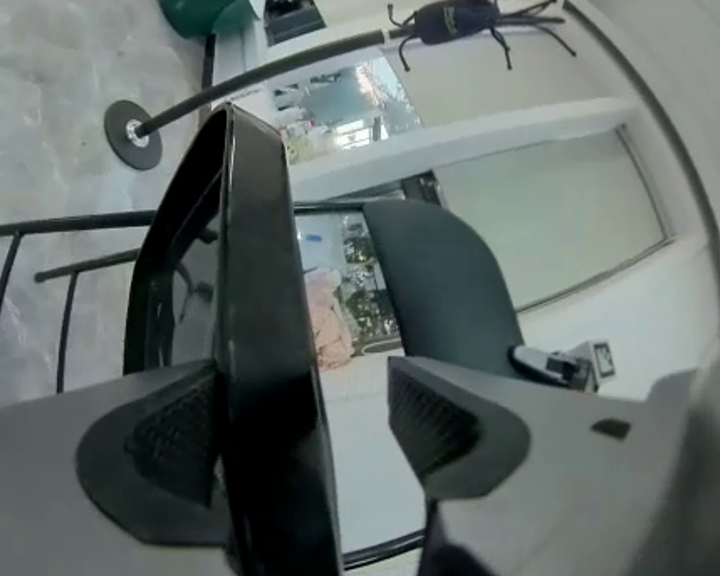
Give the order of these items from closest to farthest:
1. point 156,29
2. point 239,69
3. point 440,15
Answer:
point 440,15
point 156,29
point 239,69

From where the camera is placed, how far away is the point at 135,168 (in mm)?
637

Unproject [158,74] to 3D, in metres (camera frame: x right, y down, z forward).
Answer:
(-0.958, -1.015, 0.707)

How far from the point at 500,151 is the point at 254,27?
1.861 metres

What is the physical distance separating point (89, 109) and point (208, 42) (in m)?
1.496

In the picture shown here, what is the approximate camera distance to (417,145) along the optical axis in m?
0.969

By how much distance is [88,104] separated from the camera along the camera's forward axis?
1.276ft

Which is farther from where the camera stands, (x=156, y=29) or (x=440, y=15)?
(x=156, y=29)

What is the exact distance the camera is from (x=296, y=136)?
3.643 feet

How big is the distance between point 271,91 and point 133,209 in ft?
3.703

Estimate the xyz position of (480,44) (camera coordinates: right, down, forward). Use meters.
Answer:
(0.894, -1.524, 1.165)

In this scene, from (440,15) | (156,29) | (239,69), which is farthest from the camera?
(239,69)

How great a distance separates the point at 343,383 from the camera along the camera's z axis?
93.3 cm

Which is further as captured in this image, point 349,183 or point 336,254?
point 336,254

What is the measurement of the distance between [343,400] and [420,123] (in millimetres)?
1345

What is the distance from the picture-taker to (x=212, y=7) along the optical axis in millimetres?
746

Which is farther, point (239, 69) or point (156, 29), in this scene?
point (239, 69)

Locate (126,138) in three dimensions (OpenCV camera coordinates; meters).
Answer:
(-0.836, -0.513, 0.570)

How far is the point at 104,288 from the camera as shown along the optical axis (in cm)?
52.6

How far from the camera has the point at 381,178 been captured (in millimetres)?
1161

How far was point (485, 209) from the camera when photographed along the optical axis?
1.146 meters

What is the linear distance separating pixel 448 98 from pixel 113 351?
1.852m

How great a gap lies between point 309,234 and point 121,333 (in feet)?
2.850
